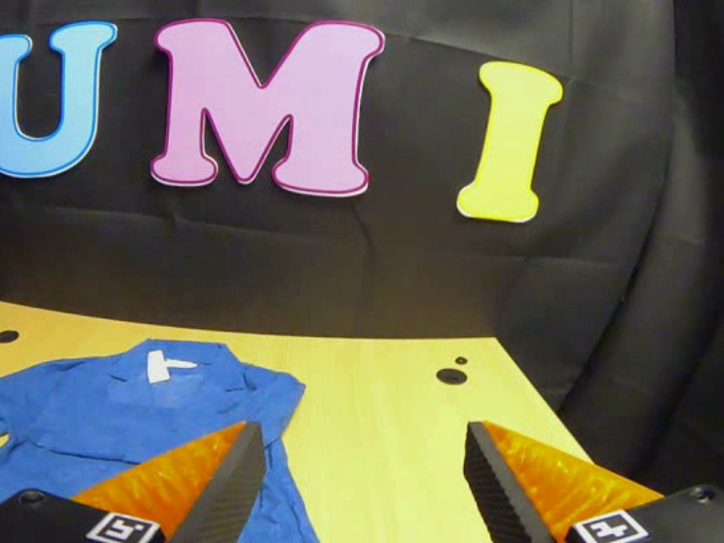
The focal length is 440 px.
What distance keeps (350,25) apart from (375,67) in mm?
91

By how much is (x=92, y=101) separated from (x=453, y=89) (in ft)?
2.075

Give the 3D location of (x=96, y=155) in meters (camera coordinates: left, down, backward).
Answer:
(0.469, -0.223, -0.615)

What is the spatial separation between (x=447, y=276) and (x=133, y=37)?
0.765 meters

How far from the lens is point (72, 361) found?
2.022 ft

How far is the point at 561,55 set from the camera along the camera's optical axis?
65.1 centimetres

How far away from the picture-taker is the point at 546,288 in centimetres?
85.9

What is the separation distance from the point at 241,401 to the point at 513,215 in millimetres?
611

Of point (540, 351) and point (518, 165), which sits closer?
point (518, 165)

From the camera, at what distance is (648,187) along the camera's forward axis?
2.601 feet

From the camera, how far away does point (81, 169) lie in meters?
0.620

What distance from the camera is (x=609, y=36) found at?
644 millimetres

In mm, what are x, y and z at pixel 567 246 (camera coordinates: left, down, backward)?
(-435, -55, -821)

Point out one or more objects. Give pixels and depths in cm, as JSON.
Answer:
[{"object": "blue garment", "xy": [142, 420], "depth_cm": 52.5}]

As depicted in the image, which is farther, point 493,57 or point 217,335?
point 217,335

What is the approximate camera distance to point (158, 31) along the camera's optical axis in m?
0.534

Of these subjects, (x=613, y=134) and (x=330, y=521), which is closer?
(x=330, y=521)

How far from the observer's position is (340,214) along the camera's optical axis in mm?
727
